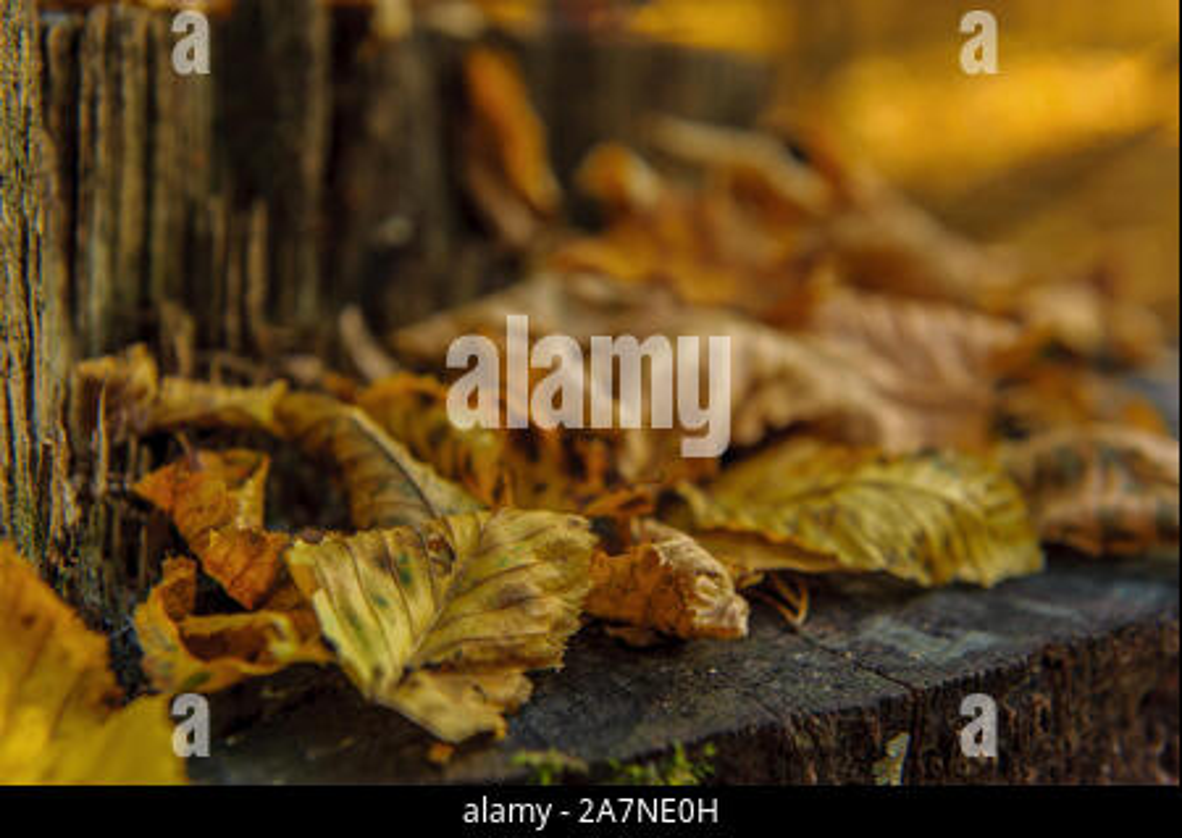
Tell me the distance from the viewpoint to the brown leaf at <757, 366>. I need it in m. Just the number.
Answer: 0.407
